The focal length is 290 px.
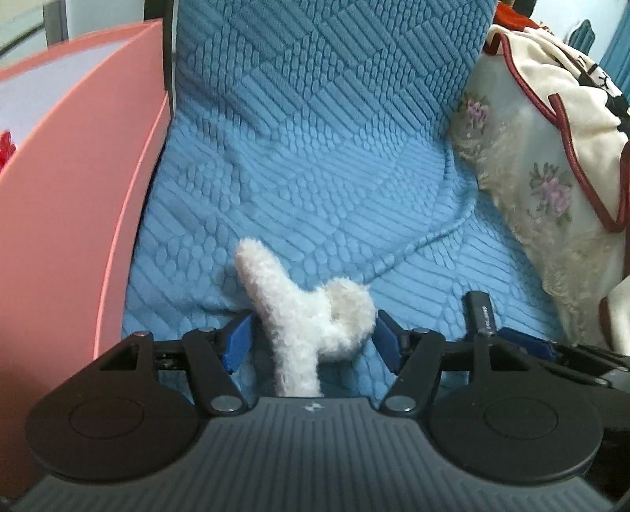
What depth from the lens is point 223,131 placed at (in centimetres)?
27.5

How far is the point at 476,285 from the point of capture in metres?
0.221

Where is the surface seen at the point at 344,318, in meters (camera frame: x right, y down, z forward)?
(0.014, 0.033, 0.140)

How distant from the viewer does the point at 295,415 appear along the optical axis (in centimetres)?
5.7

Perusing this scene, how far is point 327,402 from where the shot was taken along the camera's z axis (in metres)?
0.062

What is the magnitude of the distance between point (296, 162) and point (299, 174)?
0.058 ft

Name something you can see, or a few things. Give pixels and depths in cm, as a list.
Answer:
- pink cardboard box (71, 197): 9.6 cm
- fluffy white plush toy (307, 315): 13.7 cm
- textured blue sofa cover (315, 158): 28.3 cm

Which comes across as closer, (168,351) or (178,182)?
(168,351)

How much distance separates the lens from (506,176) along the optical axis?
0.288 m

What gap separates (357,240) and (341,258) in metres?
0.024

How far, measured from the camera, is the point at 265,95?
0.933 ft

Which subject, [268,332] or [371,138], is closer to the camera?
[268,332]

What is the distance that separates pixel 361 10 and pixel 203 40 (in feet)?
0.550

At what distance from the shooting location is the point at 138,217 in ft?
0.629

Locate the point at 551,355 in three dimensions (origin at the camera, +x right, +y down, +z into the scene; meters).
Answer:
(0.148, 0.067, 0.132)

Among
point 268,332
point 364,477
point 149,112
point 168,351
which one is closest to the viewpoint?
point 364,477

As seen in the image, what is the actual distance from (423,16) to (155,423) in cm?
39.4

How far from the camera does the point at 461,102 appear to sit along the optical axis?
1.113ft
